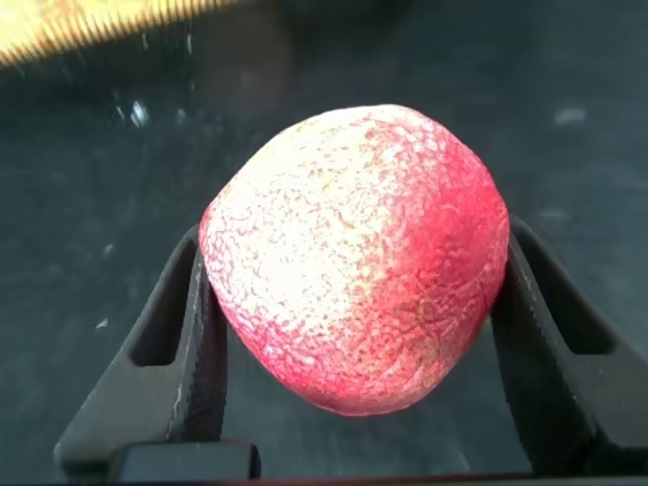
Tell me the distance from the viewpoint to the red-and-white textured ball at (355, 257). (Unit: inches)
Approximately 3.2 inches.
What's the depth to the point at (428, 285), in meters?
0.084 meters from the camera.
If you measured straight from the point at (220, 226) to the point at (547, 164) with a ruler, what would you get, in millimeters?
I'd say 134 millimeters.
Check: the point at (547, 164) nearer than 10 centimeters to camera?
Nope.
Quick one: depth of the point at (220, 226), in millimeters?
The depth is 94 millimeters.
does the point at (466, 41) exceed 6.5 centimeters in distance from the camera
Yep.
